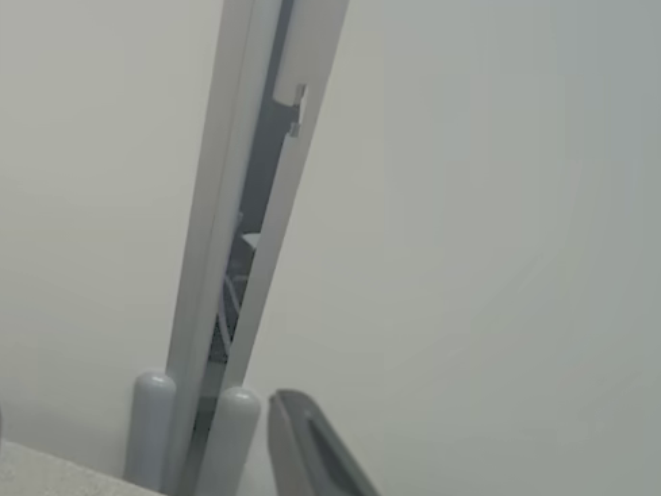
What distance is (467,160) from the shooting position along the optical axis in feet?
1.415

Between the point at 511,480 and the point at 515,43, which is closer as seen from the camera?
the point at 515,43

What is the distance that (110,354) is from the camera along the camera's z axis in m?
0.496

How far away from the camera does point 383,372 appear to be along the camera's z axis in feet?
1.611

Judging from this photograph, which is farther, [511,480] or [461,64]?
[511,480]

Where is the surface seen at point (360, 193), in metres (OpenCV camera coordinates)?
(0.016, -0.033, 0.442)

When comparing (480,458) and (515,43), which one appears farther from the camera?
(480,458)

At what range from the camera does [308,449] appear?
9.3cm

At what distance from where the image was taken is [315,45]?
410 millimetres

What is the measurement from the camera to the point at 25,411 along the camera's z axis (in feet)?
1.721

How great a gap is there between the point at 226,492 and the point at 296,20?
1.222 feet

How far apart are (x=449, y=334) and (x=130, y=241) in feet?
0.727

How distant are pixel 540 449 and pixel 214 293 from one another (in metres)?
0.245

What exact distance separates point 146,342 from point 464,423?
231 mm

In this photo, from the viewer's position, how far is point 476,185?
43.7 centimetres

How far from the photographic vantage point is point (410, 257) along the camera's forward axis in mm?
457

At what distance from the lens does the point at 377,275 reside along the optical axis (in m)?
0.463

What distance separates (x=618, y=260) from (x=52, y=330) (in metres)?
0.380

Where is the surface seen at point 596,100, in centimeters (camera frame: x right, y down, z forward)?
(13.5, -7.7, 41.6)

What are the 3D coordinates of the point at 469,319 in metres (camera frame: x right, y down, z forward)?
(0.085, 0.047, 0.470)

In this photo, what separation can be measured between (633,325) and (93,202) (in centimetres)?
34.6
